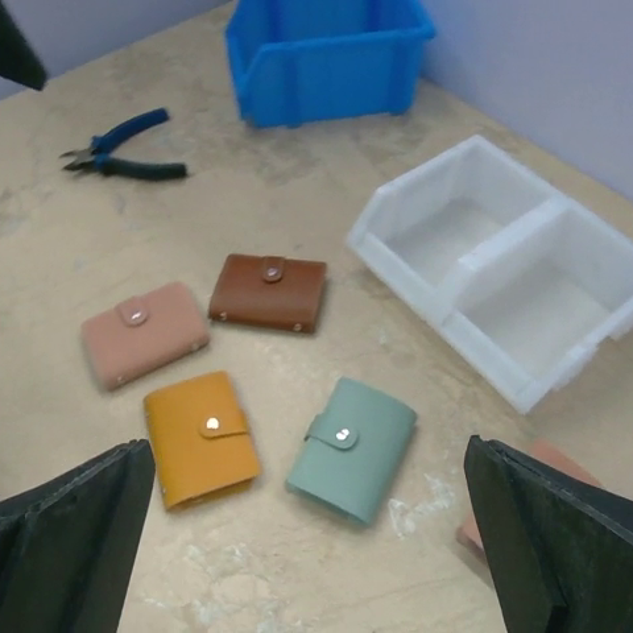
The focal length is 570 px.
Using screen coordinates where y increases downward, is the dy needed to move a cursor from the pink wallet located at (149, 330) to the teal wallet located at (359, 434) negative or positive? positive
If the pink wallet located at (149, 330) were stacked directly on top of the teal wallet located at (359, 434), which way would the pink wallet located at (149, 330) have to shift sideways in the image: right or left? right
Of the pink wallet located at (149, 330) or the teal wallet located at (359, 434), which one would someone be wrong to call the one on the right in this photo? the pink wallet
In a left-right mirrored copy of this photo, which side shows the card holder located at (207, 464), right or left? right
